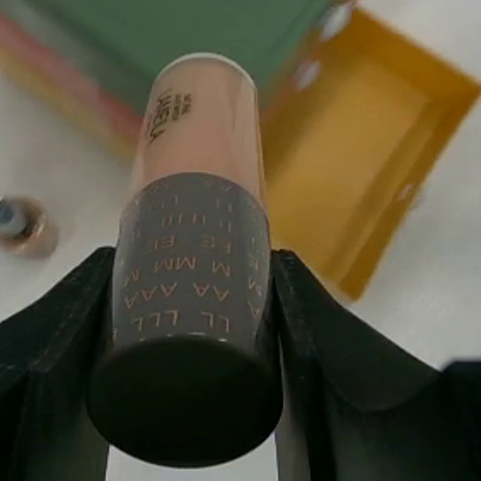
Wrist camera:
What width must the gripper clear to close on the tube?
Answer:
0.028m
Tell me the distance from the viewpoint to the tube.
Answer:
0.127m
